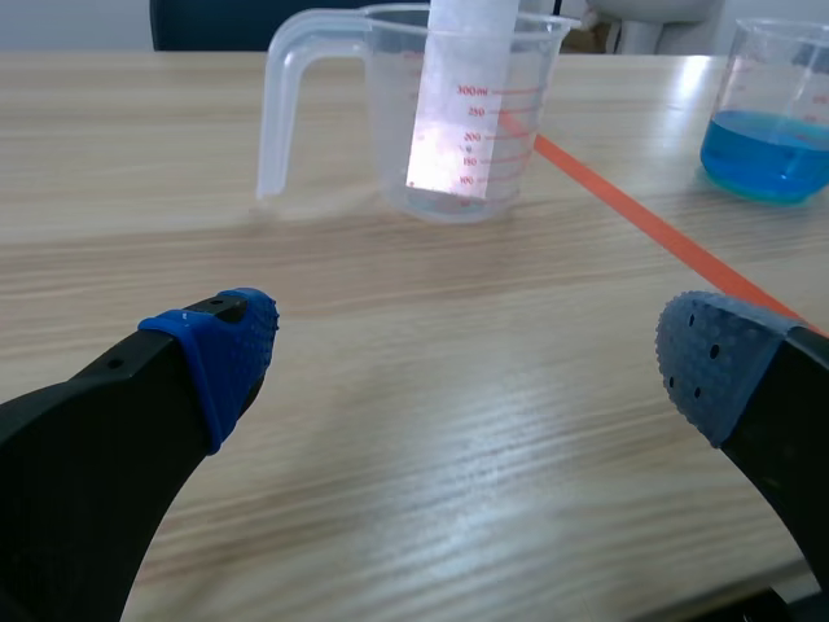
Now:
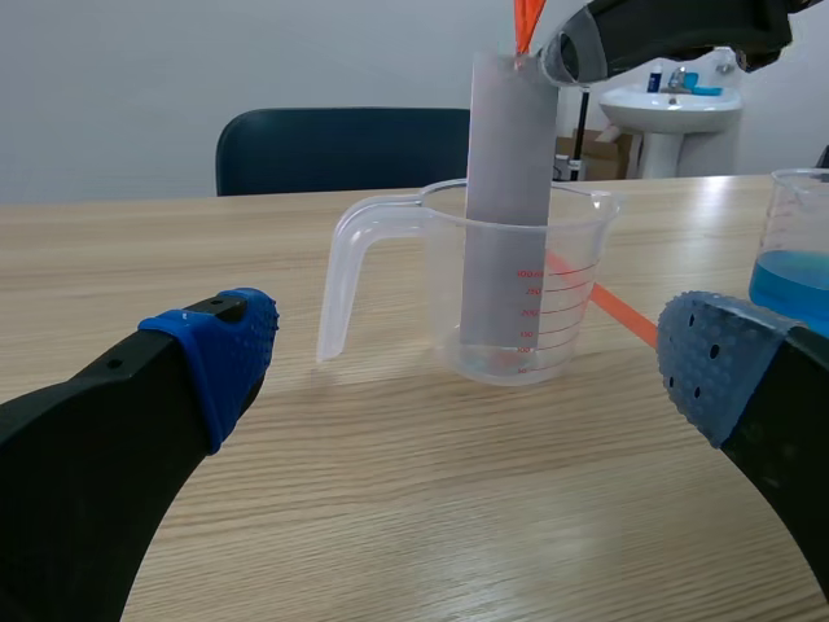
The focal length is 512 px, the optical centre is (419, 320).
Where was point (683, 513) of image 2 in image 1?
[609, 329]
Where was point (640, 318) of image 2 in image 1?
[591, 174]
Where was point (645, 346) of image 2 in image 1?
[593, 197]
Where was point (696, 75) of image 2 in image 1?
out of view
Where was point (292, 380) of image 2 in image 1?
[231, 217]
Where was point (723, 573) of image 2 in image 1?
[638, 373]
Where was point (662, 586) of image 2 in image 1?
[581, 383]
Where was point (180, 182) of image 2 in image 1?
[114, 46]
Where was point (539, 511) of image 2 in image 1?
[472, 326]
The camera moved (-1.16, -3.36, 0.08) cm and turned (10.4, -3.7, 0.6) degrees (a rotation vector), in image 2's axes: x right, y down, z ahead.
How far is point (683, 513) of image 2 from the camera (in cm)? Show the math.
In image 1: (609, 329)
Lens distortion: small
Without the rotation = (609, 329) rotated by (-10.4, 3.7, -0.6) degrees = (653, 423)
Disparity in y = 423 - 513 = -90 px
Pixels from centre = 423 - 320 = 103 px
Depth = (focal length * move down - pixels from centre * move ahead) / disparity = (512 * (-3.36) - 103 * 0.08) / (-90) = (-1720.32 - 8.24) / (-90) = -1728.56 / (-90) = 19.2 cm
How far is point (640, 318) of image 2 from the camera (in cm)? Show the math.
In image 1: (591, 174)
Lens distortion: small
Without the rotation = (591, 174) rotated by (-10.4, 3.7, -0.6) degrees = (621, 266)
Disparity in y = 266 - 318 = -52 px
Pixels from centre = 266 - 320 = -54 px
Depth = (focal length * move down - pixels from centre * move ahead) / disparity = (512 * (-3.36) - (-54) * 0.08) / (-52) = (-1720.32 - (-4.32)) / (-52) = -1716 / (-52) = 33.0 cm
